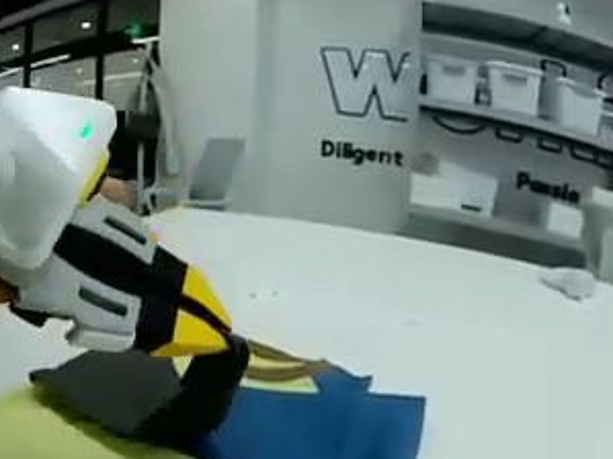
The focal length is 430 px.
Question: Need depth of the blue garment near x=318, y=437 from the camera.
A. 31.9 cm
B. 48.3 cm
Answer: A

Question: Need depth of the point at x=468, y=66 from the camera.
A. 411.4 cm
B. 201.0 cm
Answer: B

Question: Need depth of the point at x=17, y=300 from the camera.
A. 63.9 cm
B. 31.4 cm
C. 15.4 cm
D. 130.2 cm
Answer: C

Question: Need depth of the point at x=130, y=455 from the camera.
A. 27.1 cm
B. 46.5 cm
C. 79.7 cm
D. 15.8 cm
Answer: A

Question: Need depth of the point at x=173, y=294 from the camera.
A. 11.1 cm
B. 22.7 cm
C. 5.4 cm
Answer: B

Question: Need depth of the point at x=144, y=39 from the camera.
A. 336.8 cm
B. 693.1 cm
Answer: A

